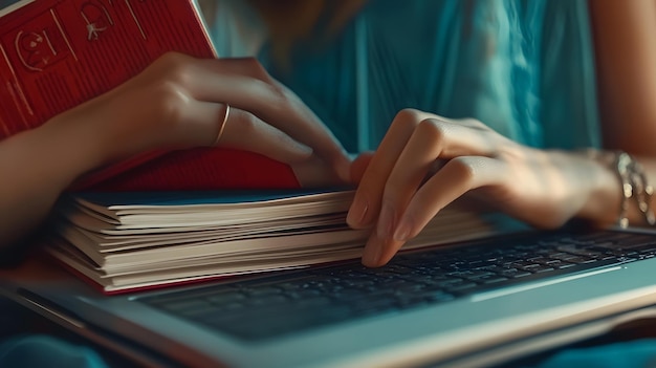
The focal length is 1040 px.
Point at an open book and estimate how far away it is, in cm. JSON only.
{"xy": [220, 234], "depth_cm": 51.4}
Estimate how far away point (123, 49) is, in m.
0.571
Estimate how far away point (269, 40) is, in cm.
71.1
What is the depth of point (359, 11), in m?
0.748
